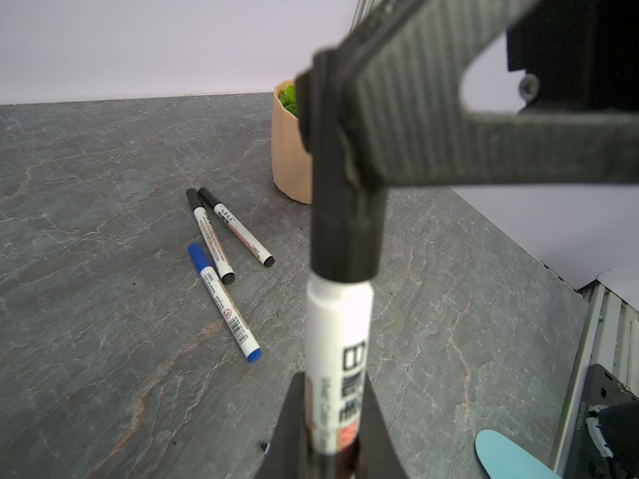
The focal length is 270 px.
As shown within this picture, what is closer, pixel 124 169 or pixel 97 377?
pixel 97 377

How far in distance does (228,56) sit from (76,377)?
0.540 meters

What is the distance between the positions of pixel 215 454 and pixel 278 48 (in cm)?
66.1

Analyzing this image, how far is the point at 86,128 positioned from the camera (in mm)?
379

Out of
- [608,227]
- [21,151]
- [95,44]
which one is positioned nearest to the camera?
[21,151]

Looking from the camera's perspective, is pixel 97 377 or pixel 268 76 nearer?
pixel 97 377

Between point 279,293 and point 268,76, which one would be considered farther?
point 268,76

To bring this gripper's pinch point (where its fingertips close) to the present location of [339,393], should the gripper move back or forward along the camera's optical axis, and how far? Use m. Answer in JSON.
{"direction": "back", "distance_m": 0.037}

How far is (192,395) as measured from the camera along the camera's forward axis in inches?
8.84

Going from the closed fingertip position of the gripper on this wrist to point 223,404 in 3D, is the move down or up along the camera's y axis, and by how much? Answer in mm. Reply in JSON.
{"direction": "down", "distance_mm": 78}

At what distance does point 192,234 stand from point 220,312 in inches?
4.00

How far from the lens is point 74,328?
0.231m

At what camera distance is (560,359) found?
359 millimetres

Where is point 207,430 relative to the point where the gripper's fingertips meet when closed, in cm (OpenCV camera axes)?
(-8.8, 8.9, 11.9)

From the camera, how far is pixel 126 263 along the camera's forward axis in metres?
0.277

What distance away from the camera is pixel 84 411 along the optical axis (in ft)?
0.660

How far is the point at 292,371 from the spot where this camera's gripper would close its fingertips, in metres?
0.178

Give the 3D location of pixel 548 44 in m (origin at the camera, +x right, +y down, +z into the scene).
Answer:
(0.057, -0.045, 0.065)

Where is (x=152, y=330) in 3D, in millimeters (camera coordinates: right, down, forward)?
(-150, 76, 246)

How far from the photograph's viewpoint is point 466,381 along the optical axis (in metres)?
0.301

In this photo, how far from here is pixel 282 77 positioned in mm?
635

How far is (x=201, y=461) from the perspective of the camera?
20.2cm

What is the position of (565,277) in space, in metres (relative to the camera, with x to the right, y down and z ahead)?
(0.496, 0.071, 0.537)

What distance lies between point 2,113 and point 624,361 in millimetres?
918

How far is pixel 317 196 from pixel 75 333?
286mm

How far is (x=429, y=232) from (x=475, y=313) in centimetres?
13.8

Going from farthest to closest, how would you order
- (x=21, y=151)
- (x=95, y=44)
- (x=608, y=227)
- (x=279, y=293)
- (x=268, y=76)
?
(x=268, y=76) > (x=608, y=227) > (x=95, y=44) > (x=21, y=151) > (x=279, y=293)
